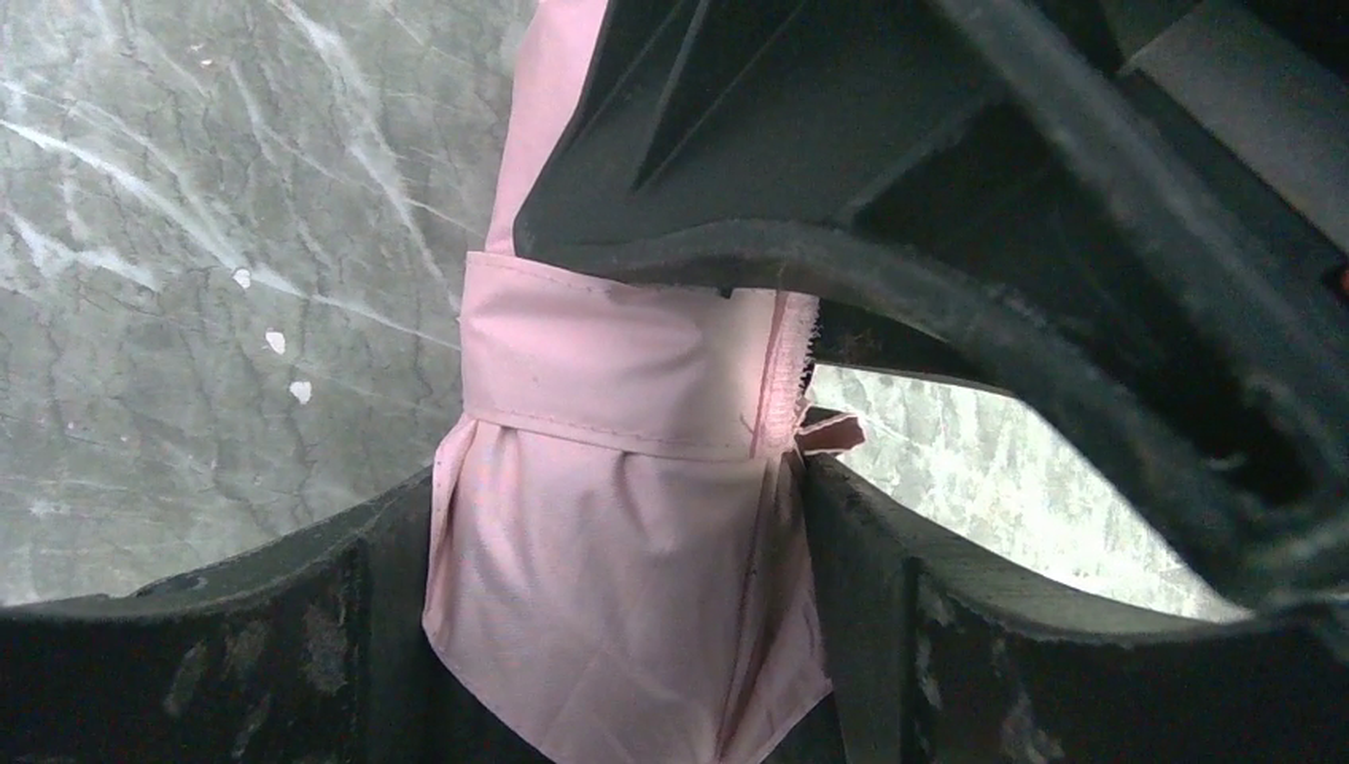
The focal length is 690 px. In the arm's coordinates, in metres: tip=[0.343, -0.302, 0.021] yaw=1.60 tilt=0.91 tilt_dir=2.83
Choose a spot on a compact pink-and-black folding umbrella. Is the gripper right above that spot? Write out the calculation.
Compact pink-and-black folding umbrella: pixel (621, 557)
Going straight down, the gripper lands at: (644, 466)
Gap right in the image ≈ -0.017 m
Gap up in the image ≈ -0.008 m
Image right, in the arm's axes = (cos(yaw), sin(yaw)) = (cos(1.60), sin(1.60)) = (-0.029, 1.000)
Image up, in the arm's axes = (-sin(yaw), cos(yaw)) = (-1.000, -0.029)
Move = gap right * image right + gap up * image up = -0.017 * (-0.029, 1.000) + (-0.008) * (-1.000, -0.029) = (0.008, -0.017) m
Target = tip + move = (0.343, -0.302) + (0.008, -0.017) = (0.351, -0.319) m
Length of the move = sqrt(0.008^2 + (-0.017)^2) = 0.019 m
Lined up (within 0.02 m)? 0.019 < 0.02, so yes
